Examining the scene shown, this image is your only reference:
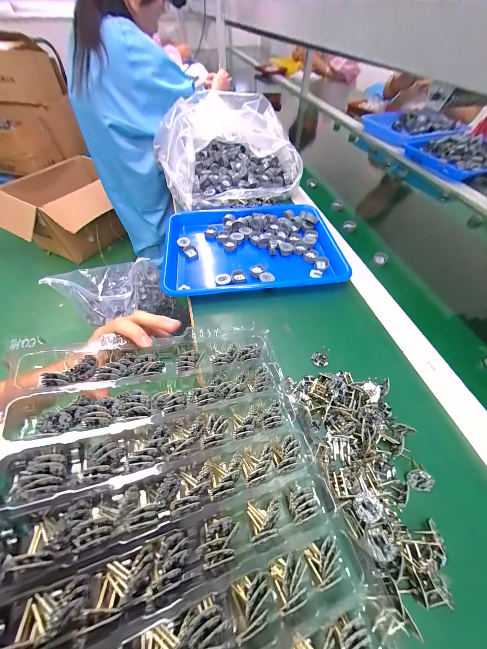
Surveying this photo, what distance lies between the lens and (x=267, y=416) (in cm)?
25.7

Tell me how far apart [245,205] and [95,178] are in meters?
1.288

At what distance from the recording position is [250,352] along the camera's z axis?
0.305m

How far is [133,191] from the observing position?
3.135 ft

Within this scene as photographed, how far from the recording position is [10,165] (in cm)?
159.2

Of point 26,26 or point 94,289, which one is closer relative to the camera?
point 94,289

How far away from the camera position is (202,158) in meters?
0.612

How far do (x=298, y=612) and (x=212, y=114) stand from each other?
86.0cm

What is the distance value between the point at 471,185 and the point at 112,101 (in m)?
1.058

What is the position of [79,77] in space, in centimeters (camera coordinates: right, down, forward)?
(-52.8, -79.5, 74.5)

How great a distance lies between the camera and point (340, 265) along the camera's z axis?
40.8 cm

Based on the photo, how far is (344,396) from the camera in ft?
0.921

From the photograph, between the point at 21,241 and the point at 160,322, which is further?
the point at 21,241

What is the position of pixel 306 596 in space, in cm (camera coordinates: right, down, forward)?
(4.9, 21.4, 17.6)

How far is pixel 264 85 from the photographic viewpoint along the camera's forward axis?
141.3cm

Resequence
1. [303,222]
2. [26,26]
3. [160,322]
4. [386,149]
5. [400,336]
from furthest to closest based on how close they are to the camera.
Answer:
1. [26,26]
2. [386,149]
3. [303,222]
4. [400,336]
5. [160,322]

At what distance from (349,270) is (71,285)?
82.3 centimetres

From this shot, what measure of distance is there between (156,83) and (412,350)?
38.10 inches

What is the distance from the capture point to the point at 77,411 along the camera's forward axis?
0.210 m

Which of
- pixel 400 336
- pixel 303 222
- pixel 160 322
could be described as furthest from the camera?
pixel 303 222

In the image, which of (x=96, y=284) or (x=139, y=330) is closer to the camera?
(x=139, y=330)

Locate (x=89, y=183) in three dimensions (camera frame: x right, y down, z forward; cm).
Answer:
(-87.4, -79.5, 130.7)

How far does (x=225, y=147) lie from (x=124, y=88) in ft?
1.135
